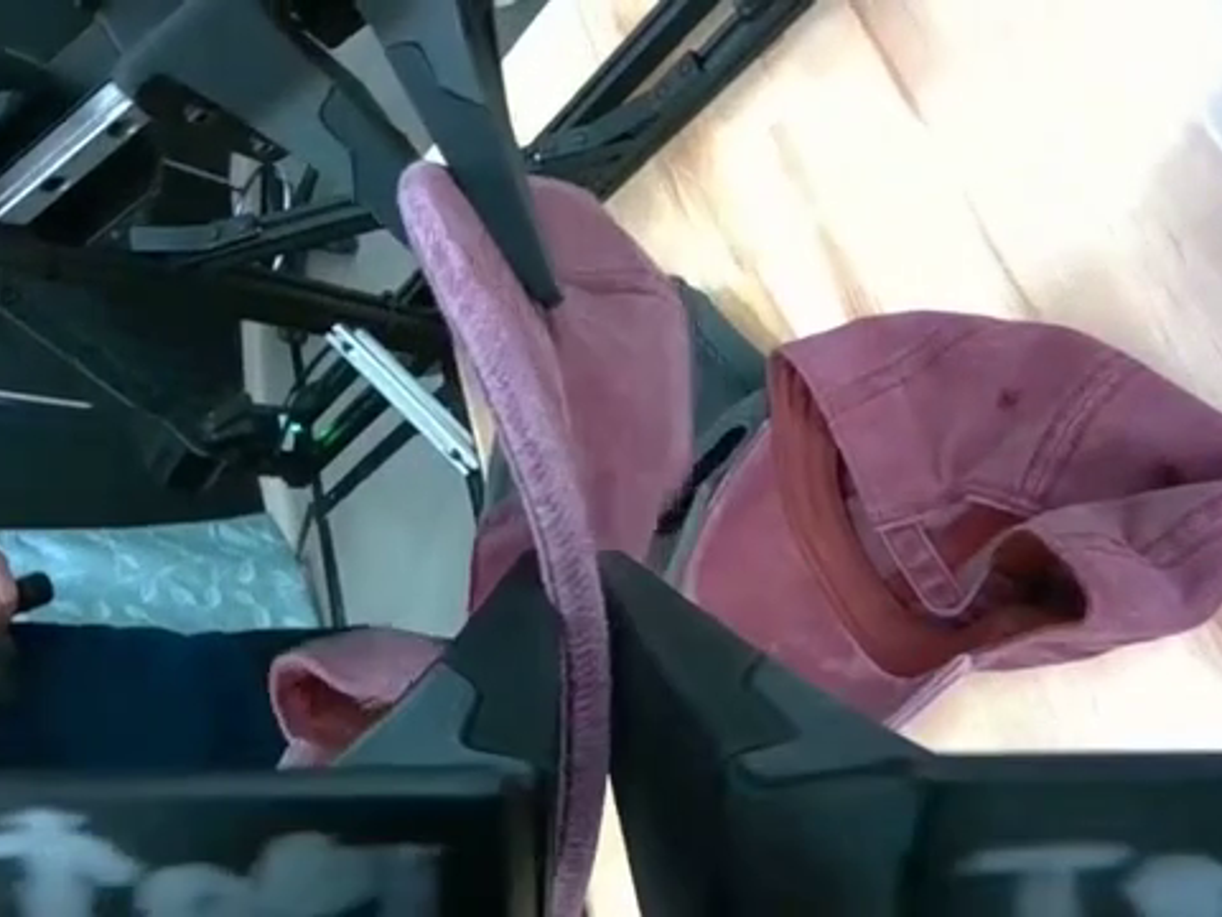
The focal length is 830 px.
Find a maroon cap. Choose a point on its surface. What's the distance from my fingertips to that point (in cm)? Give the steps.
Where the fingertips would meet: at (594, 598), depth: about 10.9 cm
Maroon cap: at (991, 505), depth: about 35.8 cm
Forward = object depth - fingertip depth = 35.8 - 10.9 = 24.9 cm
Right of the fingertips: about 19.7 cm
Down from the fingertips: about 0.3 cm
Distance = sqrt(forward^2 + right^2 + down^2) = sqrt(24.9^2 + 19.7^2 + 0.3^2) = 31.8 cm
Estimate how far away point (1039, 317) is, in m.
0.36
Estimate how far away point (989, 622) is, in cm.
35.0
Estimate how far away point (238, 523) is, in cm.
254.0
